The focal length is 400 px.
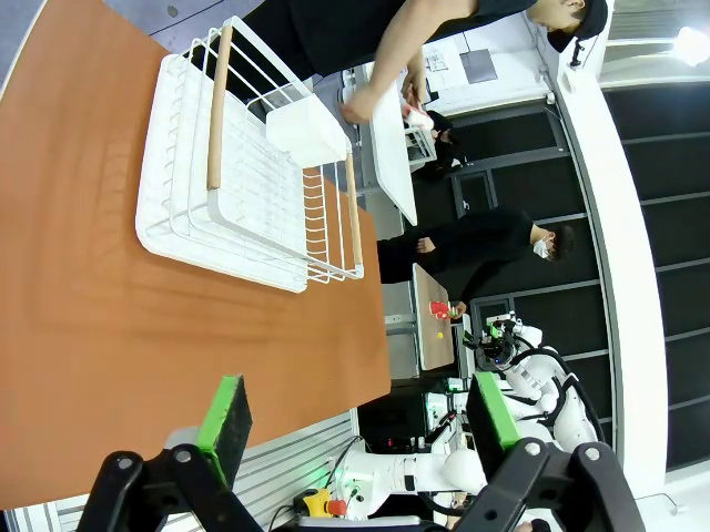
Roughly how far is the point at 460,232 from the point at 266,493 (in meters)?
2.020

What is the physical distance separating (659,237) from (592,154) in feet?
4.526

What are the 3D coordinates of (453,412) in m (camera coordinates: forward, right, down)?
(2.159, 0.565, 0.804)

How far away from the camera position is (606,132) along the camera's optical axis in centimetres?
428.3

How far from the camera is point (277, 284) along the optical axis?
703 mm

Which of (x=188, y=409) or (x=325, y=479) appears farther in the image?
(x=325, y=479)

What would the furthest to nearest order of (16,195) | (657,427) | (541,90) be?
(541,90), (657,427), (16,195)

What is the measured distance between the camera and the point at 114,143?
1.353 feet

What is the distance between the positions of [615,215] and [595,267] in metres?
0.702

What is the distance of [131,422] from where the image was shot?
378mm

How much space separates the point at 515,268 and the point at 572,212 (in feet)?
3.664

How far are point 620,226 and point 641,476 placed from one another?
306.2 cm

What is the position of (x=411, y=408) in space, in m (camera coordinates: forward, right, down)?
(2.053, 0.304, 0.727)

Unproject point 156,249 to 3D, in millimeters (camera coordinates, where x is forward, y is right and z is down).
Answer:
(452, -241, -27)

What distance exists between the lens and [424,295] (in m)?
2.349

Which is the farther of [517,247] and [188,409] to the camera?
[517,247]

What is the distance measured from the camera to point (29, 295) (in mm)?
291

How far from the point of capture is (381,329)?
1.247 m

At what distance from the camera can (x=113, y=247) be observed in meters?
0.402

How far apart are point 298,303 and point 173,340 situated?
34.3cm

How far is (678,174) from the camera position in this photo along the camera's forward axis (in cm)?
395.0

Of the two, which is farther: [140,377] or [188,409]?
[188,409]

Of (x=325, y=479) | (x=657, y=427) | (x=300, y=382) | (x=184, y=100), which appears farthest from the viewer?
(x=657, y=427)
